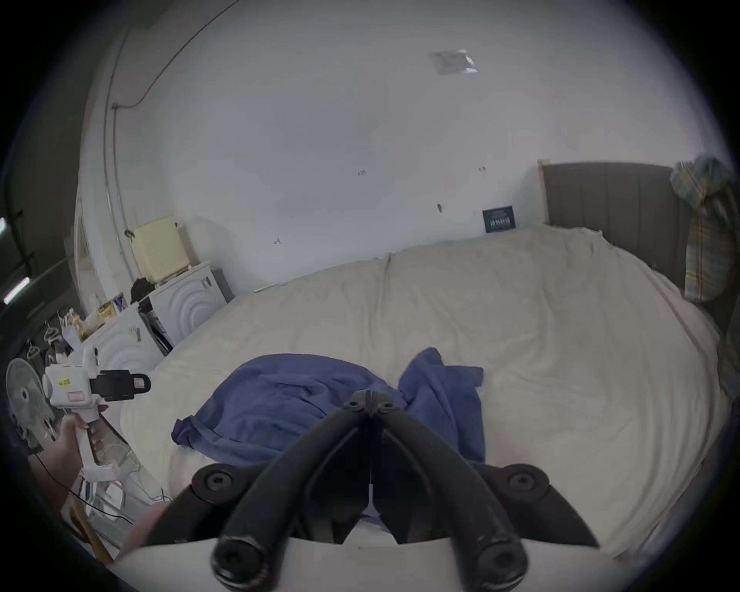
Calculate the distance from the surface at (384, 231) to the surface at (291, 306). Tell me briefly.

Around 0.632 m, point to point.

Need depth of the surface at (532, 297) from the camera. Tell me briefly.

That's 0.415 m.

Next, the distance between the surface at (532, 297) and the surface at (416, 264). Tell me briefly.

I'd say 0.484 m.

camera to the surface at (286, 173) distance pls
Tell me briefly.

Close to 1.085 m.

